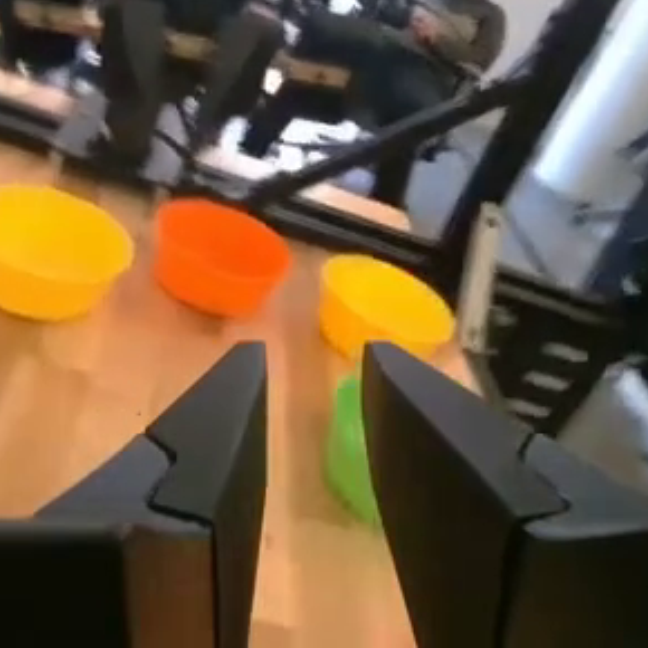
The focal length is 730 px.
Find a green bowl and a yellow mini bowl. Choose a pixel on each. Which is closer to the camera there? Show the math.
Green bowl: at (345, 465), depth ≈ 44.3 cm
Yellow mini bowl: at (48, 244), depth ≈ 55.7 cm
Comparison: 44.3 < 55.7
Closer: green bowl
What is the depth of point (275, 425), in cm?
49.1
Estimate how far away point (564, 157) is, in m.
4.314
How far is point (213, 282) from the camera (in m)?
0.562
